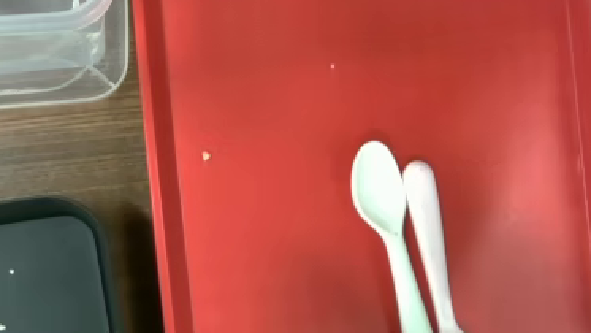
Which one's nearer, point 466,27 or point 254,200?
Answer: In this photo, of point 466,27 and point 254,200, the one closer to the camera is point 254,200.
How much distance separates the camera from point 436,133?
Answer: The distance from the camera to point 436,133 is 12.6 inches.
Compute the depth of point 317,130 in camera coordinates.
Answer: The z-distance from the camera to point 317,130 is 11.8 inches.
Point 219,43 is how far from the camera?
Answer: From where the picture was taken, point 219,43 is about 11.3 inches away.
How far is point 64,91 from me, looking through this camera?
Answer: The distance from the camera to point 64,91 is 10.4 inches.
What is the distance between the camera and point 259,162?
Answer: The picture puts point 259,162 at a depth of 11.4 inches.
